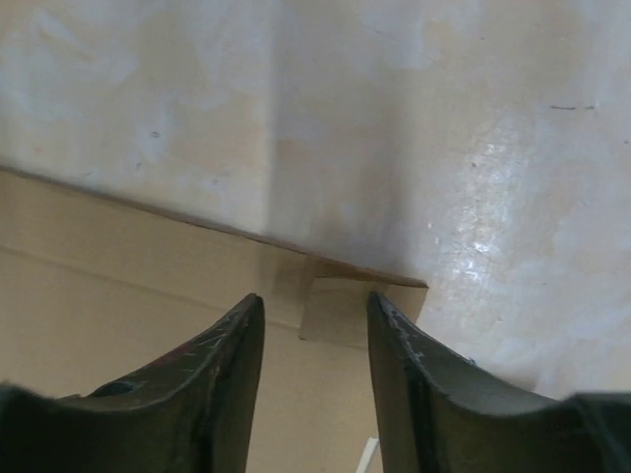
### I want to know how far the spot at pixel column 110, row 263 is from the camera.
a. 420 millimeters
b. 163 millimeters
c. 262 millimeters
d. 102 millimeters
b

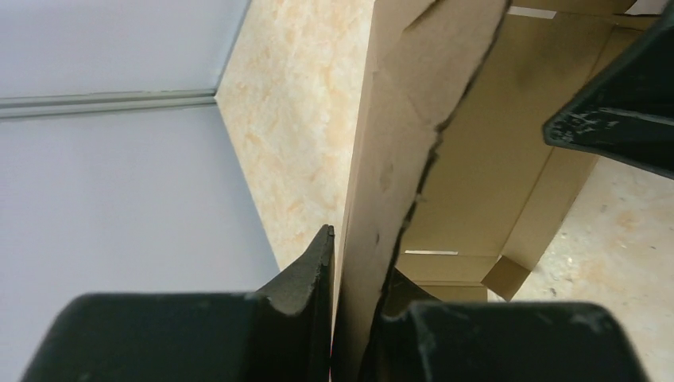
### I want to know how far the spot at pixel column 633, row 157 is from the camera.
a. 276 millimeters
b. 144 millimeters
b

